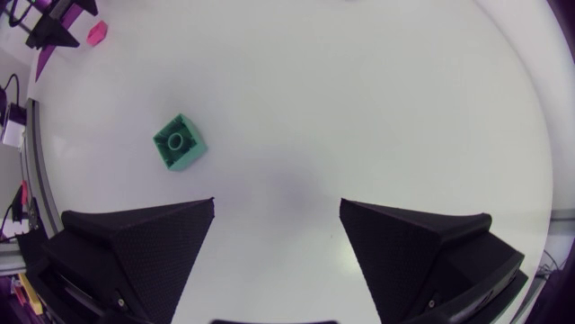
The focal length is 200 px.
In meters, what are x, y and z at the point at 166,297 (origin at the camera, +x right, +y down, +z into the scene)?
(-0.046, 0.060, 0.059)

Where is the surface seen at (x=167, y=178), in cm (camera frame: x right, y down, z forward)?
(-9.7, 2.3, 15.8)

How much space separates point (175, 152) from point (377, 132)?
171 mm

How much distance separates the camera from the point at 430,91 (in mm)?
162

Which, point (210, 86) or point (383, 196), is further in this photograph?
point (210, 86)

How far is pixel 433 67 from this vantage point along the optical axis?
16.7 centimetres

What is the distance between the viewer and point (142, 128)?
6.57 inches

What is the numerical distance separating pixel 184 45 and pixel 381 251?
23.8 centimetres

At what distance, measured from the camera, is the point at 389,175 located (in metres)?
0.151

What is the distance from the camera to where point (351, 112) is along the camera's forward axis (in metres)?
0.161

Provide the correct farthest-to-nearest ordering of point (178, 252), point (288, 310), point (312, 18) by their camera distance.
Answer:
point (312, 18)
point (288, 310)
point (178, 252)

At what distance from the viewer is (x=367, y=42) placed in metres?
0.173

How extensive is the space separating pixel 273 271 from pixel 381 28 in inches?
10.32

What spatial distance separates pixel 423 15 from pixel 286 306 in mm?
375

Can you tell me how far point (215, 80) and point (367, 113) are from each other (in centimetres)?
13.7

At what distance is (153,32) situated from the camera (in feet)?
0.617

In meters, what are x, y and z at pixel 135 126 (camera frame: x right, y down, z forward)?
(-0.145, -0.025, 0.168)

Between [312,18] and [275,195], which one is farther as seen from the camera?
[312,18]

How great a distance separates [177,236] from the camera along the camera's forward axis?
2.92 inches

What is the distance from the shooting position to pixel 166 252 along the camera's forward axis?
6.5 centimetres

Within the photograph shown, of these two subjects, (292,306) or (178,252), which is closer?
(178,252)

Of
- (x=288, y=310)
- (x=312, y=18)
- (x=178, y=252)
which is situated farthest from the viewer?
(x=312, y=18)
